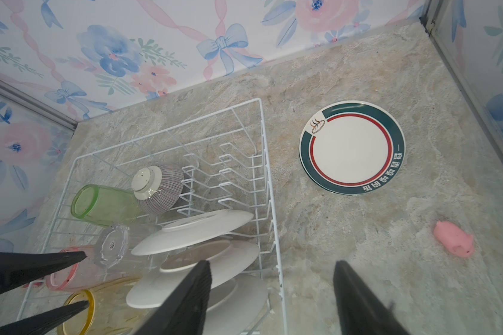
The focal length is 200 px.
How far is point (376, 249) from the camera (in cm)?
31.2
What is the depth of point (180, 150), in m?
0.526
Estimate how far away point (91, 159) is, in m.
0.626
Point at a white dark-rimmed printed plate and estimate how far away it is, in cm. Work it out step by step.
Location: (351, 143)
Endpoints: (352, 100), (352, 194)
Apparent size = 194 - 100 = 94 px
True size ≈ 17.8 cm
Distance = focal length * true size / apparent size = 200 * 17.8 / 94 = 37.9 cm
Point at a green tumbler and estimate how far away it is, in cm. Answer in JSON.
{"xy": [104, 205], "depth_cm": 39.3}
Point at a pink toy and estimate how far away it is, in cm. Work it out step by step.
Location: (455, 239)
Endpoints: (447, 249), (460, 229)
Apparent size = sqrt((460 - 447)^2 + (249 - 229)^2) = 24 px
True size ≈ 3.1 cm
Distance = focal length * true size / apparent size = 200 * 3.1 / 24 = 25.8 cm
